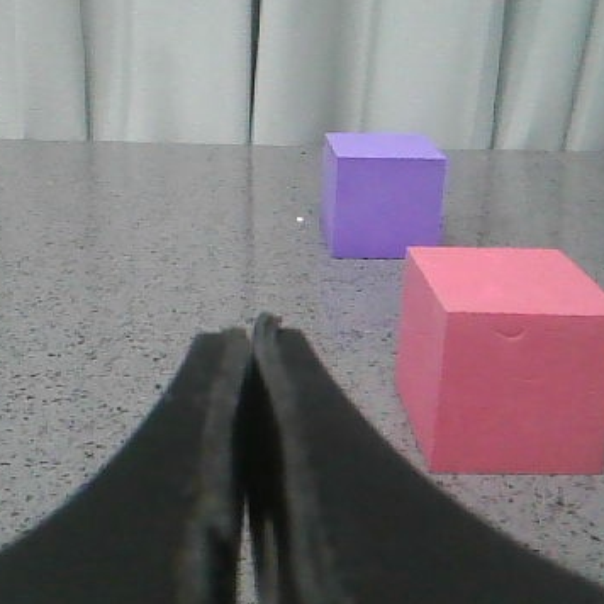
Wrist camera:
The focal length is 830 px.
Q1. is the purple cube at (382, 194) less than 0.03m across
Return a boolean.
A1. False

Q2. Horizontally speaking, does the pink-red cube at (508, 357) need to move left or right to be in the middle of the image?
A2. Left.

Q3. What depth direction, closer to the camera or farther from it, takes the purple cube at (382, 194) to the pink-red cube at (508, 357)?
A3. Closer.

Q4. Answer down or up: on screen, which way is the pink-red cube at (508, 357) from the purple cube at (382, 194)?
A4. Down.

